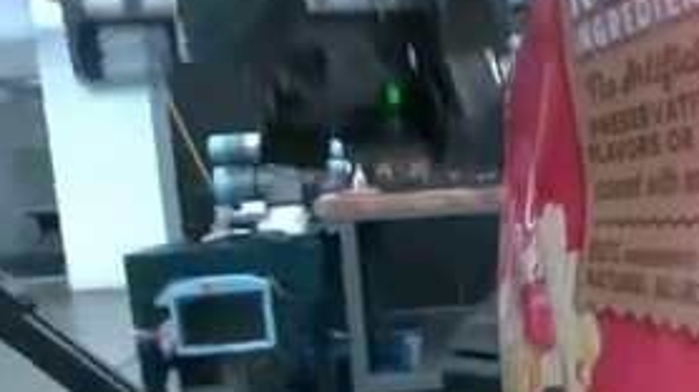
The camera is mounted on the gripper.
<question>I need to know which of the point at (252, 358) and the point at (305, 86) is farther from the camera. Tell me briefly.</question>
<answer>the point at (252, 358)</answer>
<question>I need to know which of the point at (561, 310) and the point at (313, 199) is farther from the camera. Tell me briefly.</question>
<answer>the point at (313, 199)</answer>
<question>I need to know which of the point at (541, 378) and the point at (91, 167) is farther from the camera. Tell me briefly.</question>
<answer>the point at (91, 167)</answer>
